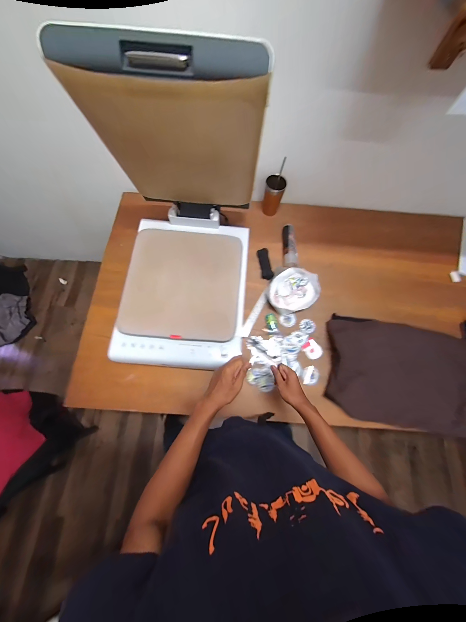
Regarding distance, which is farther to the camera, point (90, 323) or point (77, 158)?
point (77, 158)

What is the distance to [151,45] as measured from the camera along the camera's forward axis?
0.384 metres

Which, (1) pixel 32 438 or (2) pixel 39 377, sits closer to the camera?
(1) pixel 32 438

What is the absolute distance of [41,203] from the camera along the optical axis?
1.749 metres

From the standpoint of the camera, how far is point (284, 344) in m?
0.796

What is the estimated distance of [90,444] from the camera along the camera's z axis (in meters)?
1.413

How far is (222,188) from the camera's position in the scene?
28.09 inches

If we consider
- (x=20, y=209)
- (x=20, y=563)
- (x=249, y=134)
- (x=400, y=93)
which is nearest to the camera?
(x=249, y=134)

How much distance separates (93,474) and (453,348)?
1989 mm

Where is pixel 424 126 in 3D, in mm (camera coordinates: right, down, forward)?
(679, -651, 765)

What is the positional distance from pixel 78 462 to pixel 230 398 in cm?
149.7

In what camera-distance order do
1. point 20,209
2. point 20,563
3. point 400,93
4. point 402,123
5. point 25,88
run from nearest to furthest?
point 400,93
point 402,123
point 20,563
point 25,88
point 20,209

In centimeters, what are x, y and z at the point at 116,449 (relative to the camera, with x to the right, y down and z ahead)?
(-75.7, 90.0, 140.6)

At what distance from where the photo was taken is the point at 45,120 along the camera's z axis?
1.513m

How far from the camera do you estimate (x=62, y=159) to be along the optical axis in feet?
5.510

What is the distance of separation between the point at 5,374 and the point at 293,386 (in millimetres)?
1955

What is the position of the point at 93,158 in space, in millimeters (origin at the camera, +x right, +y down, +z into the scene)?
(-1128, -1235, 1757)

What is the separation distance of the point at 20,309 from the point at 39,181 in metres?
0.988

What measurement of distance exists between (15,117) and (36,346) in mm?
1541

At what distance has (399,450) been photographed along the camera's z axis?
1.424 meters

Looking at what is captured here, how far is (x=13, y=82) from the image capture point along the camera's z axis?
1.330 metres

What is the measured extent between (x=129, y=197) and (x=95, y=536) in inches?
72.49

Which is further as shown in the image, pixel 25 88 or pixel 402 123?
pixel 25 88
